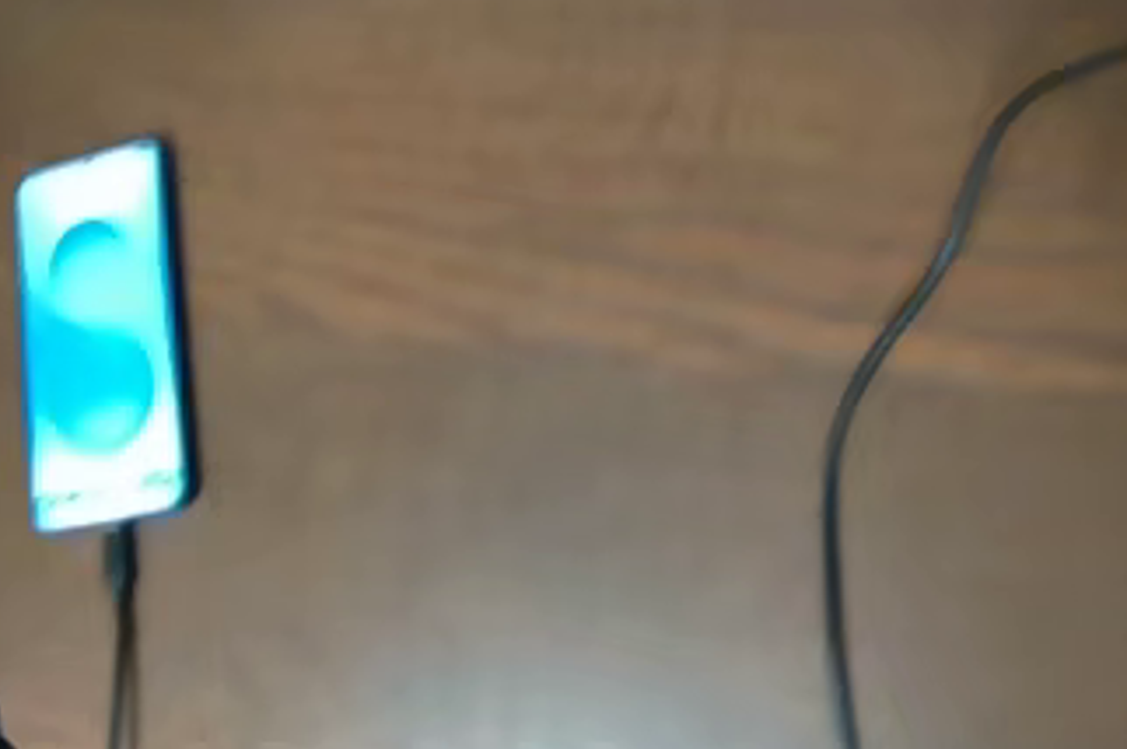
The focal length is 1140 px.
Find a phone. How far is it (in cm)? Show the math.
Pixel: (96, 204)
Edges: (88, 156), (116, 519)
Apparent size = sqrt((116 - 88)**2 + (519 - 156)**2) = 364 px
Actual size ~ 15.7 cm
Depth = focal length * actual size / apparent size = 1140 * 15.7 / 364 = 49.2 cm
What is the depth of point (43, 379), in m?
0.478
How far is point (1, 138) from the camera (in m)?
0.512
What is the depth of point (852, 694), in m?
0.381
